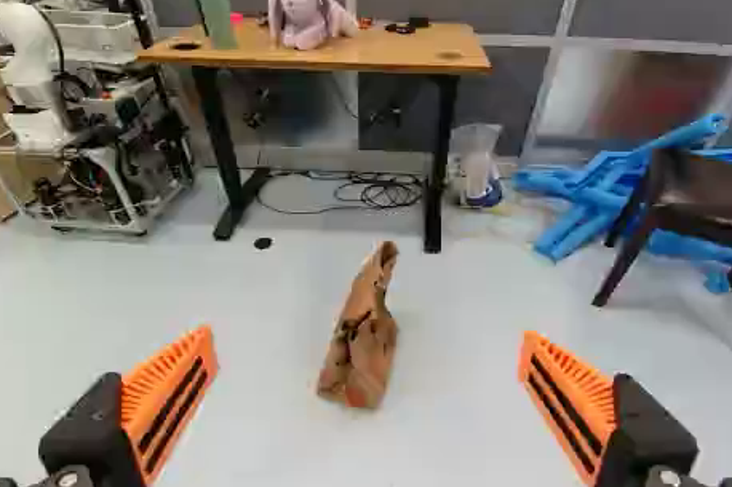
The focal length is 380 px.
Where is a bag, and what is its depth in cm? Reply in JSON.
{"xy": [362, 342], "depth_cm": 93.1}
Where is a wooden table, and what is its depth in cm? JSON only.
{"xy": [406, 56], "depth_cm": 115.3}
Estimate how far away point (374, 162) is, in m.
1.994
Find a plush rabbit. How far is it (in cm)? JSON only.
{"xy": [306, 15], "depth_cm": 114.5}
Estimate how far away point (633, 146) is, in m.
1.871
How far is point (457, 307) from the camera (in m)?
1.336
